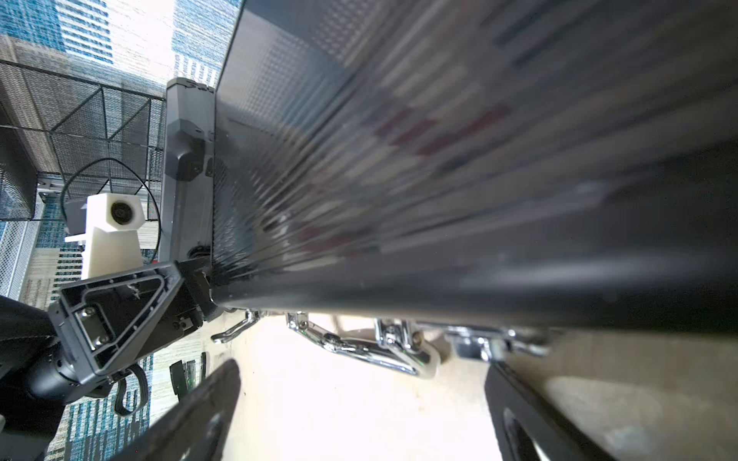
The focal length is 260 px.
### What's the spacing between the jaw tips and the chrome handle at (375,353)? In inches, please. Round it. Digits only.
2

